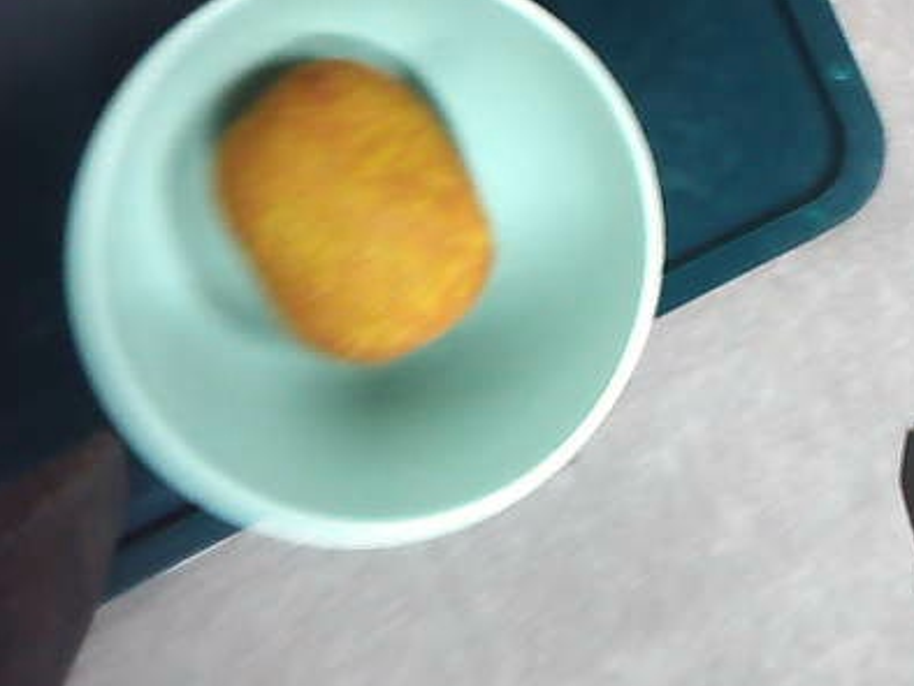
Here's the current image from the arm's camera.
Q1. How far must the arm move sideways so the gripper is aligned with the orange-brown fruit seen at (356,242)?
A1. 3.6 centimetres to the left to line up with the orange-brown fruit seen at (356,242).

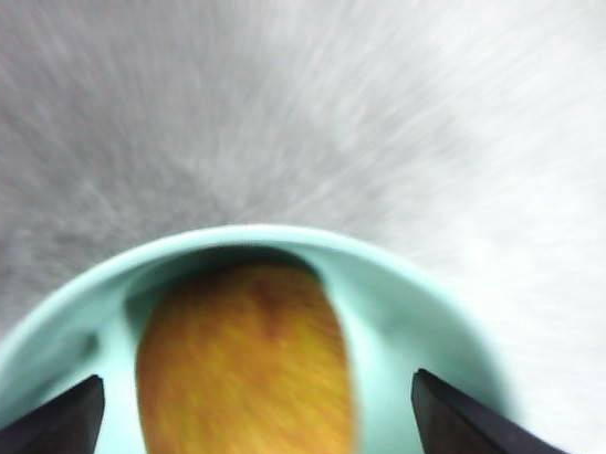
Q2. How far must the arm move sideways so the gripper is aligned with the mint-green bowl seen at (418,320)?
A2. 4.8 centimetres to the right to line up with the mint-green bowl seen at (418,320).

